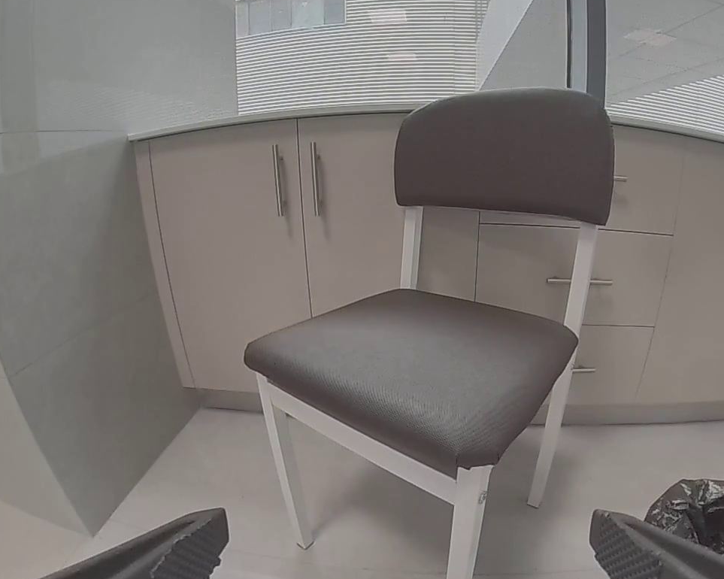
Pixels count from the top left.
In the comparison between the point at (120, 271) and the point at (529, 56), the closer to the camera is the point at (120, 271).
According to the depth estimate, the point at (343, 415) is 15.8 inches from the camera.
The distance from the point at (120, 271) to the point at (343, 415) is 27.7 inches.
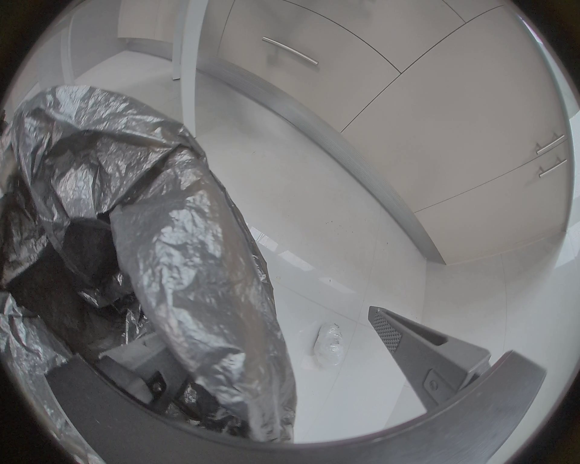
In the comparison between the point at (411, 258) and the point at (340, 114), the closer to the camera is the point at (340, 114).
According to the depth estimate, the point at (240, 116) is 15.3 inches from the camera.
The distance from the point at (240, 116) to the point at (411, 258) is 34.5 inches.
